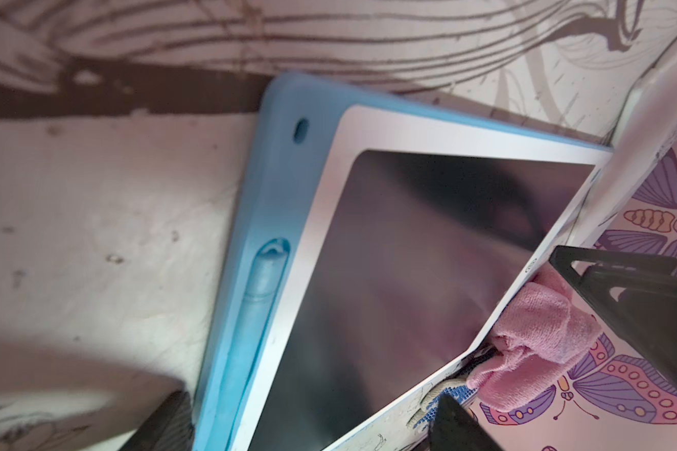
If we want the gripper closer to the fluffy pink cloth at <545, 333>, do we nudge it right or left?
right
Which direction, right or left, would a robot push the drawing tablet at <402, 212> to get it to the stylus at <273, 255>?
left
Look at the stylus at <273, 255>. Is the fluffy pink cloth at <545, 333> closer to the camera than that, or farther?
farther
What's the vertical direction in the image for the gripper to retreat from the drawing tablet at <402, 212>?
down
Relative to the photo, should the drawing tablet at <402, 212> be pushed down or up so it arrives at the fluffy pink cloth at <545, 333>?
down
